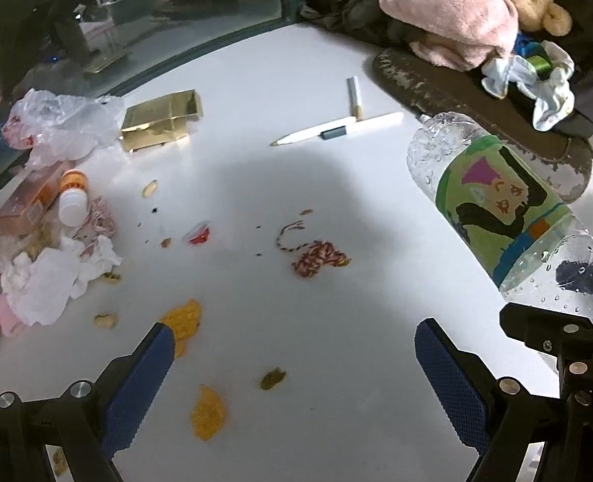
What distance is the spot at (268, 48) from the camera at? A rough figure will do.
Roughly 54 cm
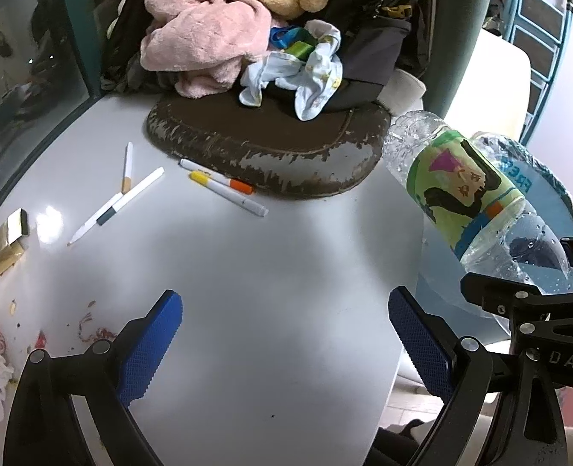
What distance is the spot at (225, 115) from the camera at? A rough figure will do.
Roughly 36 cm
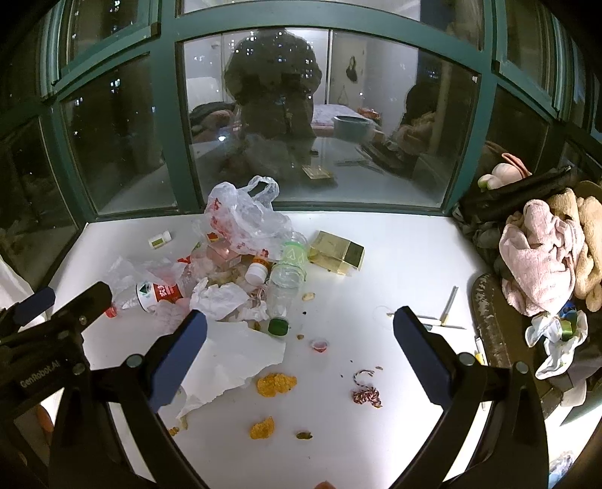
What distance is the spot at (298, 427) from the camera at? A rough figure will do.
Roughly 27 cm
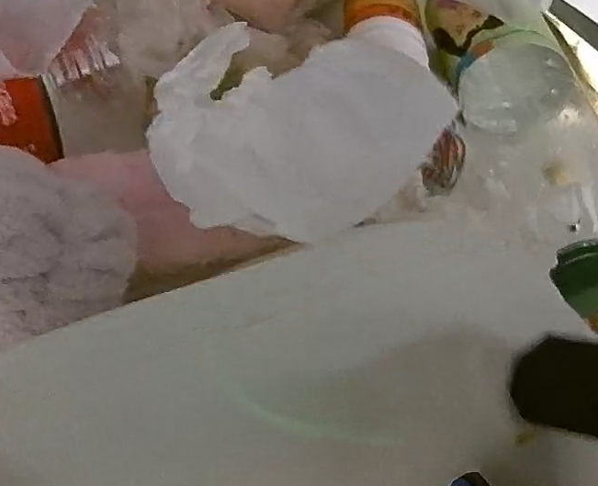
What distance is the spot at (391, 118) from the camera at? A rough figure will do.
Roughly 17 cm
